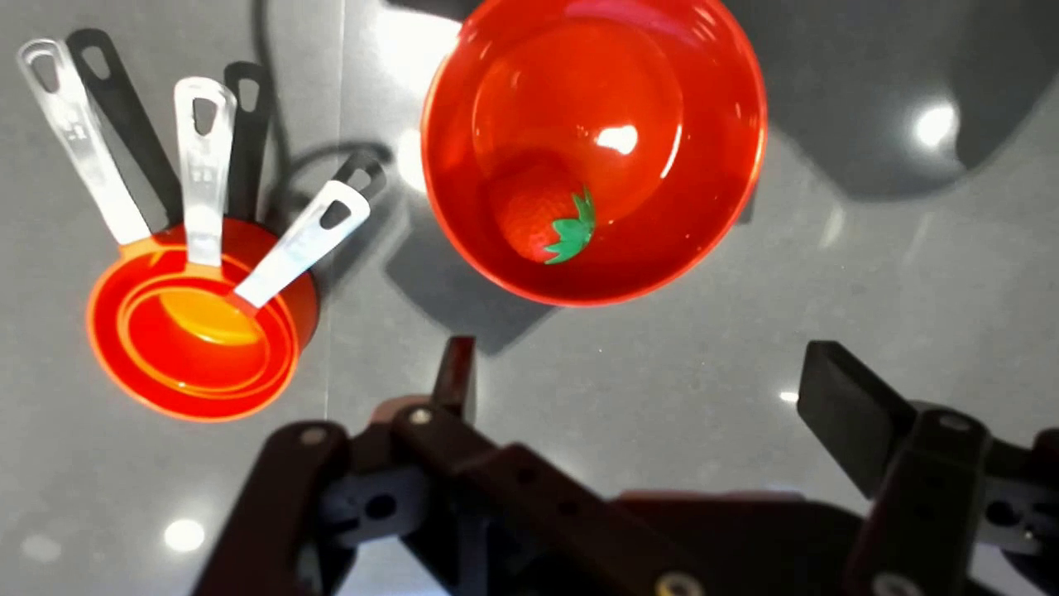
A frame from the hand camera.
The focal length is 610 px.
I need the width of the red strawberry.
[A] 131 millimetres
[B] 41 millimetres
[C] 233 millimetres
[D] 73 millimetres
B
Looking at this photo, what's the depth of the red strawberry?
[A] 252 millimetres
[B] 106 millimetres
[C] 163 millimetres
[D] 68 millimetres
A
